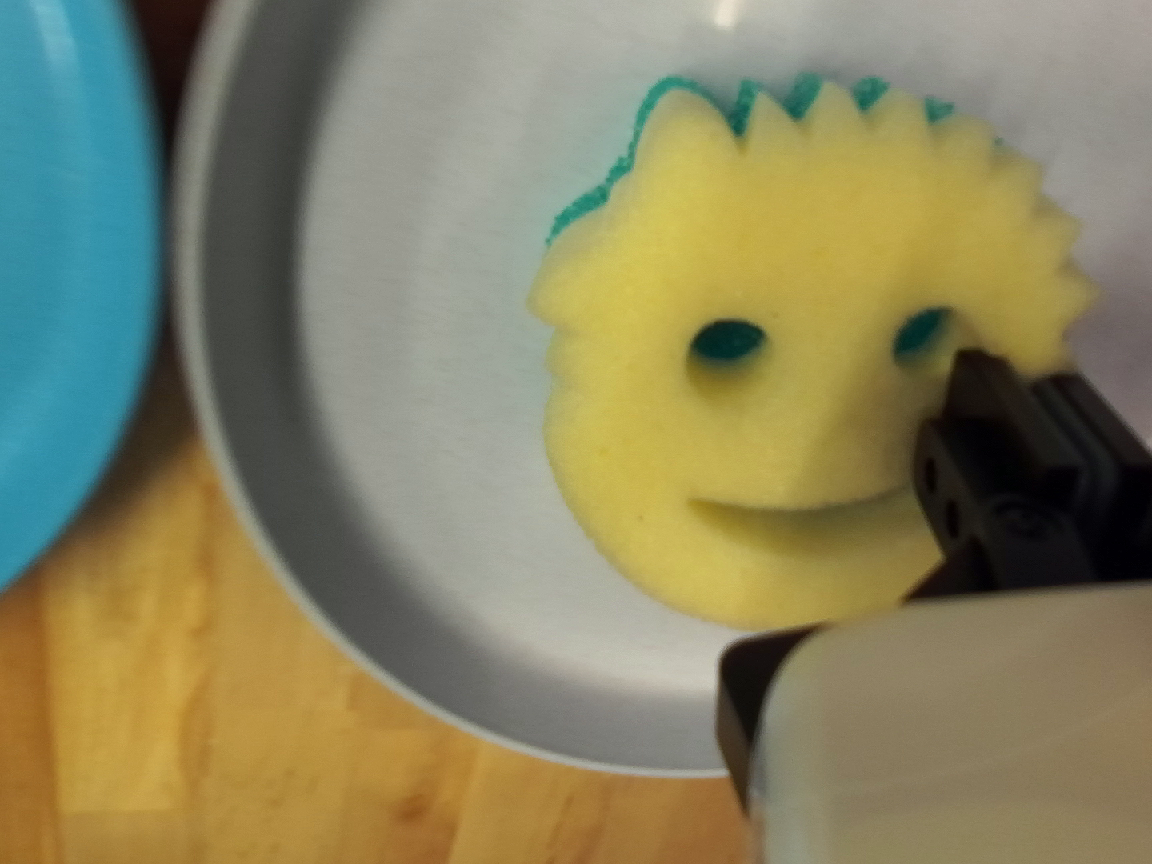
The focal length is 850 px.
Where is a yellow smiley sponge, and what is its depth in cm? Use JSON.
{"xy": [735, 415], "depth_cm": 14.7}
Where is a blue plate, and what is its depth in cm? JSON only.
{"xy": [16, 321], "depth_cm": 15.2}
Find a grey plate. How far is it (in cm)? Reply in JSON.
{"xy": [262, 415], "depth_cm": 16.0}
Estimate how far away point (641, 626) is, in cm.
23.0
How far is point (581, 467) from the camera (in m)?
0.146
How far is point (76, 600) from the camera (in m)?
0.190
